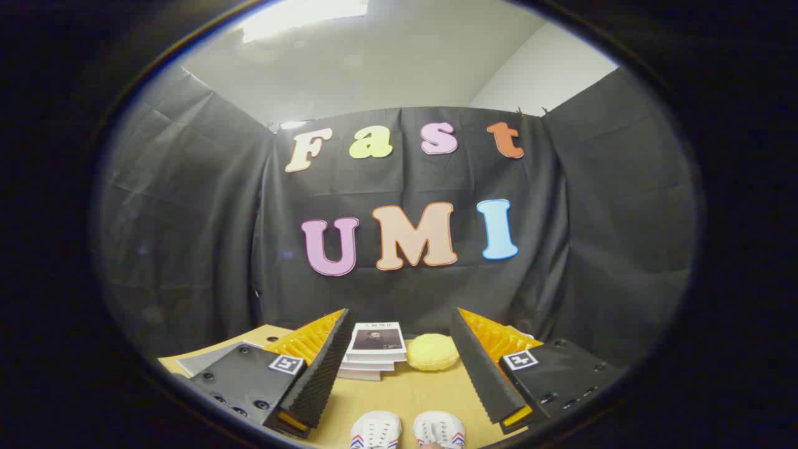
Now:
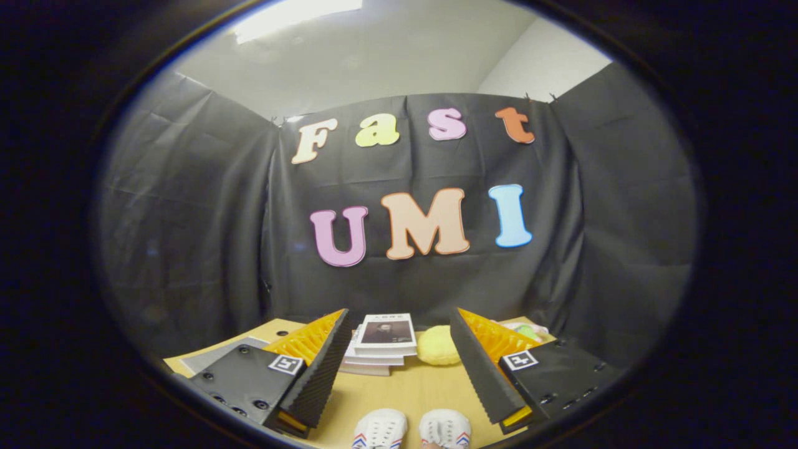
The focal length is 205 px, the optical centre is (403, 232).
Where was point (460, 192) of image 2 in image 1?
[449, 206]
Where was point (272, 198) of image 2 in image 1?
[264, 205]
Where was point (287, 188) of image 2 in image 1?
[279, 196]
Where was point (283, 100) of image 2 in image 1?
[280, 105]
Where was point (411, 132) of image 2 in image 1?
[404, 145]
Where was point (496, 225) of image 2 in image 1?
[483, 238]
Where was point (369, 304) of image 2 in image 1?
[358, 313]
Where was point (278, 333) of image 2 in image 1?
[268, 338]
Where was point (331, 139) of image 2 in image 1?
[326, 149]
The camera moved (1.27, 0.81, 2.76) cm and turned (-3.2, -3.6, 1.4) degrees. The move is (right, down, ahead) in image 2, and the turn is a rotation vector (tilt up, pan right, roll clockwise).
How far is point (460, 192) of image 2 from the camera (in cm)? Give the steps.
In image 1: (449, 206)
Lens distortion: too large to triangulate
Estimated depth ≈ 90.2 cm
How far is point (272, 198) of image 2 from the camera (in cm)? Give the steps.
In image 1: (264, 205)
Lens distortion: too large to triangulate
Estimated depth ≈ 101.3 cm
